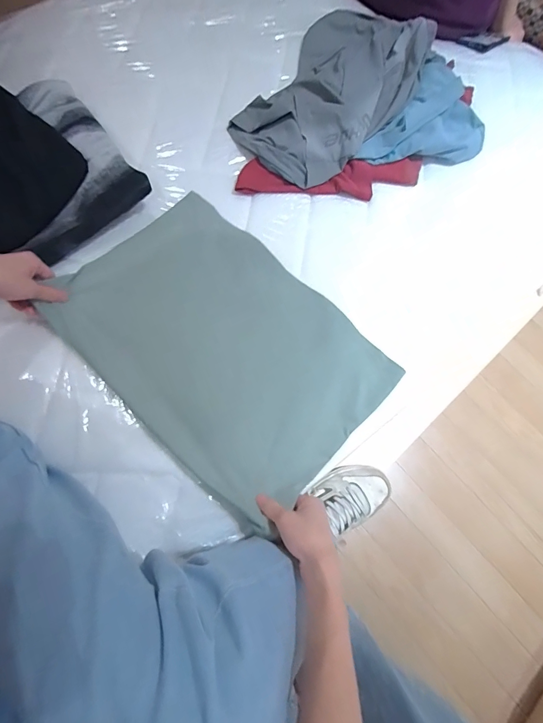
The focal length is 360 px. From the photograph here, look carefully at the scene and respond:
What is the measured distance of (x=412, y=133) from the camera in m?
0.649

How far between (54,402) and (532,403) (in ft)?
3.930

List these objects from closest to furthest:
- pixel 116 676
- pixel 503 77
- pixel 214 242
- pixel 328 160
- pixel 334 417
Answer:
pixel 116 676
pixel 334 417
pixel 214 242
pixel 328 160
pixel 503 77

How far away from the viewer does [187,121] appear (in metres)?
0.664

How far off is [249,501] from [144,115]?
0.700m

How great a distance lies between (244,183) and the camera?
623mm

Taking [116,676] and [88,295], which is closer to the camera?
[116,676]

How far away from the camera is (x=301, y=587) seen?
0.372 metres

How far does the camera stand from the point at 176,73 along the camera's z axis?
27.34 inches

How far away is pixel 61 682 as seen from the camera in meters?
0.227

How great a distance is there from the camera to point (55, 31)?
2.267ft

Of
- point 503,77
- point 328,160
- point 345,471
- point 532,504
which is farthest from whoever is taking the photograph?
point 532,504

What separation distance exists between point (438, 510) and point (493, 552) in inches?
6.49

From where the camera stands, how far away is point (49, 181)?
526 mm

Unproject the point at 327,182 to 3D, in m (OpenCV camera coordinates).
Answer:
(0.099, -0.316, 0.634)

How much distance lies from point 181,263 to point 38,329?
22.6cm

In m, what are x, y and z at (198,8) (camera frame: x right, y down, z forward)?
(-0.150, -0.726, 0.739)

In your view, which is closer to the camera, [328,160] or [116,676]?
[116,676]

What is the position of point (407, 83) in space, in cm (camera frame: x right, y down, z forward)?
(24.8, -50.7, 65.6)

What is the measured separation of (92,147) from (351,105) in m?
0.436

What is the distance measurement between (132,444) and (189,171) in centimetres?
47.4

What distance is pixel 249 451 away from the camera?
1.599 feet

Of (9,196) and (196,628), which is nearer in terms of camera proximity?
(196,628)
